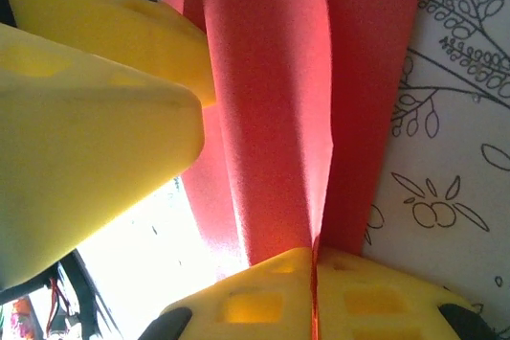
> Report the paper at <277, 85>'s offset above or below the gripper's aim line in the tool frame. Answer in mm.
43 up
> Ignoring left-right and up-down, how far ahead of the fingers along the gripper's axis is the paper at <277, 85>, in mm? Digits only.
14
